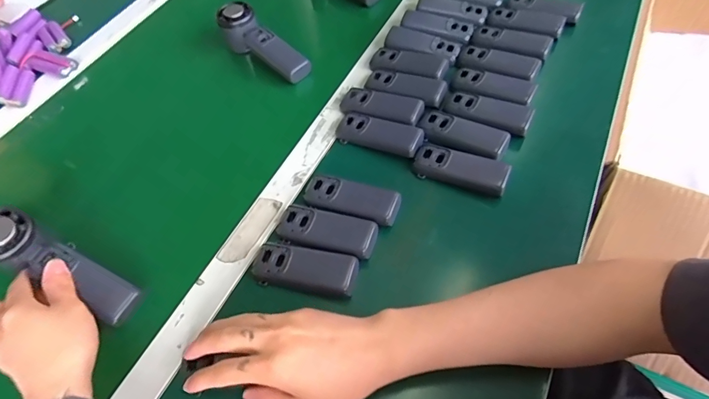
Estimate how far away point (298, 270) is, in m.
0.409
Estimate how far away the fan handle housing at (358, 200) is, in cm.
45.6
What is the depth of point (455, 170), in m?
0.461
